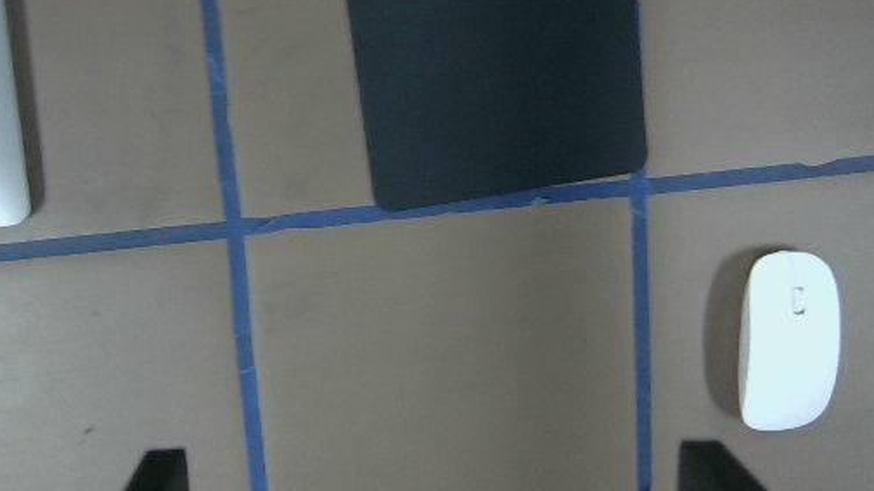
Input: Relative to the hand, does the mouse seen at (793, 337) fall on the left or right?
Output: right
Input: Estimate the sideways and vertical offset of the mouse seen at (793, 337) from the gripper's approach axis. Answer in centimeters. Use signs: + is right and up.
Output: [23.3, -7.1]
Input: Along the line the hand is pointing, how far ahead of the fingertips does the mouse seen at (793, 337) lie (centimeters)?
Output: 29.9
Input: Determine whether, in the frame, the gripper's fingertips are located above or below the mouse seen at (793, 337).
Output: below
